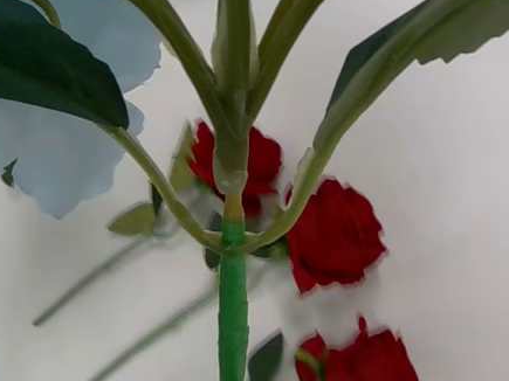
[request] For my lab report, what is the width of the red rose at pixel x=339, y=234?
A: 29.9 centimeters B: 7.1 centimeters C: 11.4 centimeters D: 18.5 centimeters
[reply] B
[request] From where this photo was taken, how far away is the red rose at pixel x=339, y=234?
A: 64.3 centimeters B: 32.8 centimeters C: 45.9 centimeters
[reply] B
